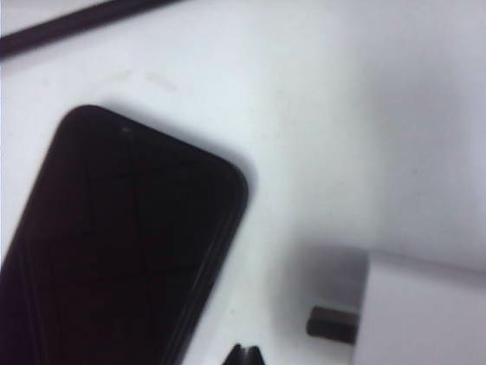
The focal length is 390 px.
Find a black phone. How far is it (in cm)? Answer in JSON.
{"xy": [121, 263], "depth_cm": 15.3}
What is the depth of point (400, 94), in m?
0.15
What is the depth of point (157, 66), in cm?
16.9
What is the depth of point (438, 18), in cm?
14.7
